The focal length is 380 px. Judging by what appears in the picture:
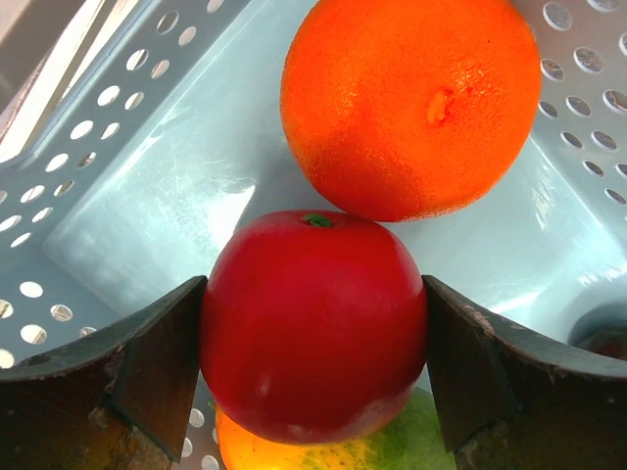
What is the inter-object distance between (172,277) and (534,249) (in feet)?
0.534

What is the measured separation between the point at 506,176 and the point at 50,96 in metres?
0.186

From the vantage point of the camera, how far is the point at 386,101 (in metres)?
0.098

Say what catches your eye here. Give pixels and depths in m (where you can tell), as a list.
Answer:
- orange [411, 104]: 0.098 m
- yellow-green fruit [322, 450]
- glossy red fruit [314, 322]: 0.096 m

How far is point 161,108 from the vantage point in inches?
5.82

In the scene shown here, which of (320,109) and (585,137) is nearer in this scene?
(320,109)

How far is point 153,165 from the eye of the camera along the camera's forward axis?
0.156m

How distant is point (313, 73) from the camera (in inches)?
3.89

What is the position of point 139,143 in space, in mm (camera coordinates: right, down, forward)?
(-72, -37, 153)

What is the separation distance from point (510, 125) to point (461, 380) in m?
0.070

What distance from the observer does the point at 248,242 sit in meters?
0.111

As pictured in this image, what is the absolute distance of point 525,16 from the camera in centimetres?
10.1

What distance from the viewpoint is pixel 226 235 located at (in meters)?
0.166

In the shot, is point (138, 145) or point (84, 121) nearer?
point (84, 121)

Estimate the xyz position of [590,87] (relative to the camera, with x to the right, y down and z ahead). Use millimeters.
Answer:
(75, -41, 105)

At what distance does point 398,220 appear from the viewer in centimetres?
12.5

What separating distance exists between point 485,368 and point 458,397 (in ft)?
0.056

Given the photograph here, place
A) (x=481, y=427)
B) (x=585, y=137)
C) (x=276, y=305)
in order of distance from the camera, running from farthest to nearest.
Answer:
(x=585, y=137) → (x=276, y=305) → (x=481, y=427)
